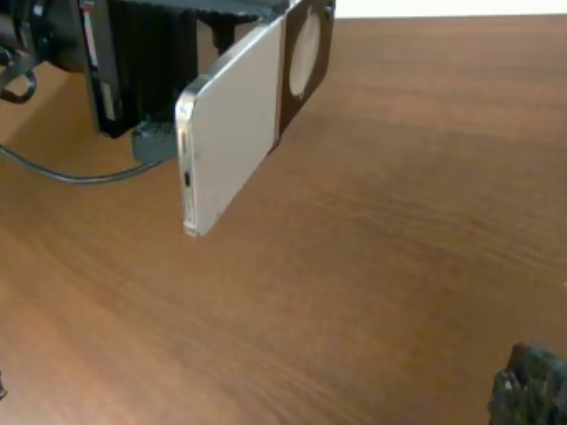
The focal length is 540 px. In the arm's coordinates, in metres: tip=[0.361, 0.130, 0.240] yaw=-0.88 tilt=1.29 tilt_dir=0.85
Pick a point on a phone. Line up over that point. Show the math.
Phone: pixel (240, 105)
Where the gripper would land: below the picture
Offset right in the picture ≈ -0.028 m
Offset up in the picture ≈ 0.139 m
Picture right, in the arm's axes = (cos(yaw), sin(yaw)) = (cos(-0.88), sin(-0.88)) = (0.637, -0.771)
Picture up, in the arm's axes = (-sin(yaw), cos(yaw)) = (0.771, 0.637)
Move = offset right * picture right + offset up * picture up = -0.028 * (0.637, -0.771) + 0.139 * (0.771, 0.637) = (0.089, 0.110) m
New position = tip + move = (0.361, 0.130) + (0.089, 0.110) = (0.450, 0.240) m
Distance to move = sqrt(0.089^2 + 0.110^2) = 0.141 m
Lined up to begin with (within 0.02 m)? 0.141 >= 0.02, so no
